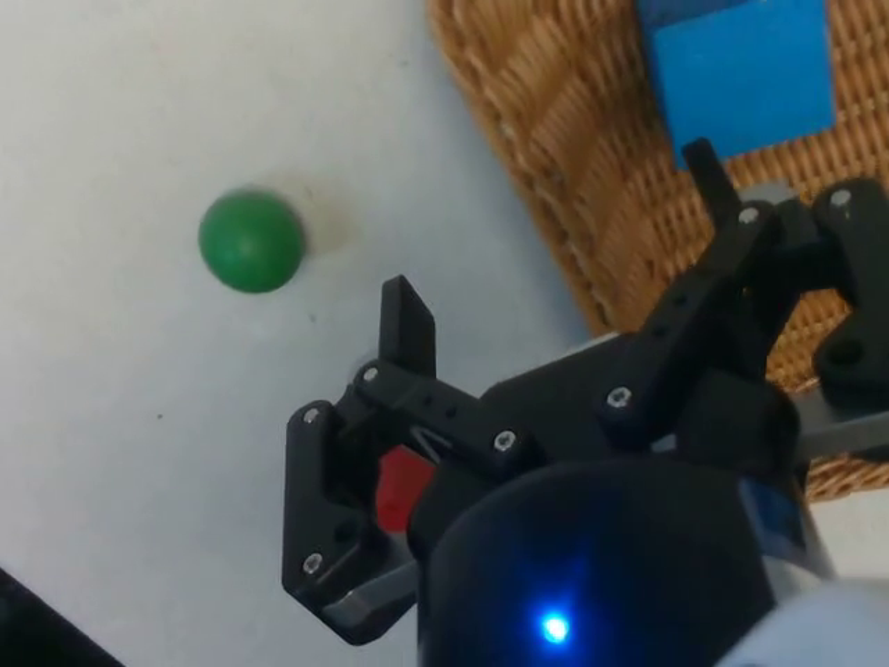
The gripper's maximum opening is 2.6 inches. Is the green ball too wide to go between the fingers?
Nope

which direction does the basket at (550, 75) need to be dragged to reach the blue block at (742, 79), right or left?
Right

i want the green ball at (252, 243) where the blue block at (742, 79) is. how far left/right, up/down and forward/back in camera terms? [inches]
Right by 6.7 inches / up by 1.6 inches / back by 3.3 inches

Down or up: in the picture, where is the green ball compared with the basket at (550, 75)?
Down

